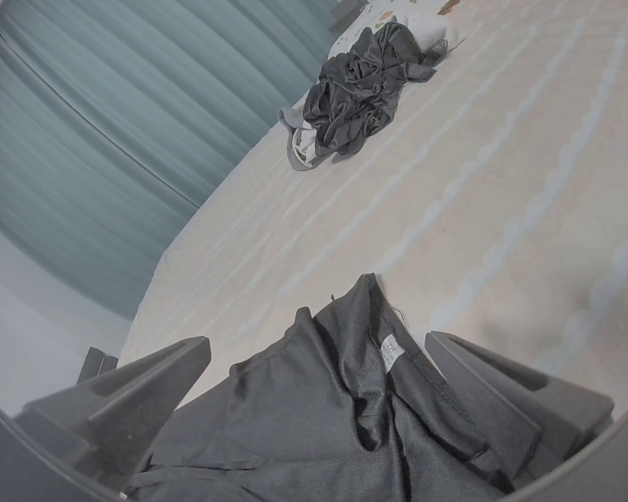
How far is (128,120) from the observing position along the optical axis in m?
1.15

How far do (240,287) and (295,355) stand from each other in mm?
208

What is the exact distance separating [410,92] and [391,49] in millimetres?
107

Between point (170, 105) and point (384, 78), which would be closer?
point (384, 78)

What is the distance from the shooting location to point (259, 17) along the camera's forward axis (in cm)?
100.7

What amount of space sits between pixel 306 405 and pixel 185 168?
5.604 feet

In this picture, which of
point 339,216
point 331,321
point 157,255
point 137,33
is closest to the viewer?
point 331,321

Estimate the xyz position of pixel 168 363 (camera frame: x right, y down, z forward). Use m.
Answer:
(-0.048, 0.038, 0.067)

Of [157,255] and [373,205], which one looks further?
[157,255]

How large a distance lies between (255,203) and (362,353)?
0.49m

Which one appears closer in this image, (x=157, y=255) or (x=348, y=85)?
(x=348, y=85)

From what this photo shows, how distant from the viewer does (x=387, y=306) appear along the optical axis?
0.645ft

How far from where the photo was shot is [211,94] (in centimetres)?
122.5

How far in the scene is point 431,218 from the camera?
0.21 meters

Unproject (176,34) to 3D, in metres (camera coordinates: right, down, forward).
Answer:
(-0.845, -1.282, 0.931)

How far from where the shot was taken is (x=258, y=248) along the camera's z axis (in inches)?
16.94

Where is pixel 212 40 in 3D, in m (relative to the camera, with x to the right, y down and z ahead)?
(-0.631, -1.267, 1.021)

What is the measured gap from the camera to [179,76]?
109.8 centimetres

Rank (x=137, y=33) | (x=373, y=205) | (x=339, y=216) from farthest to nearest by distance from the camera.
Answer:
(x=137, y=33), (x=339, y=216), (x=373, y=205)

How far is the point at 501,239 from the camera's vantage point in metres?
0.15

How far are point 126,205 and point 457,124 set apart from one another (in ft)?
6.67

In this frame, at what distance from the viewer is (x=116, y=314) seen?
6.829 ft

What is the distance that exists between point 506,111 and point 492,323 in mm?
229
